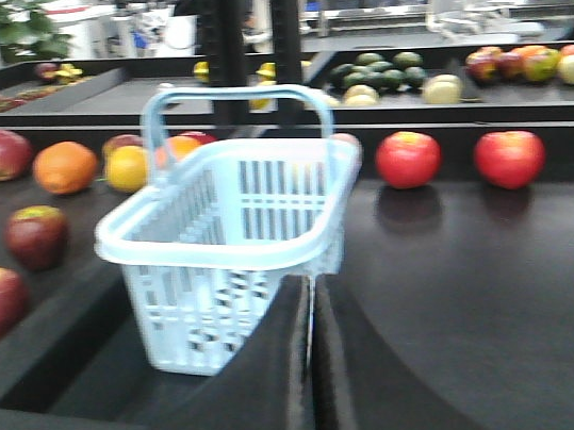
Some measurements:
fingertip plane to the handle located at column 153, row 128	39.7 cm.
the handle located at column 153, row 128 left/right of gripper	Left.
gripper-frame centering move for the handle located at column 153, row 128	Left by 14.8 cm, then down by 6.3 cm.
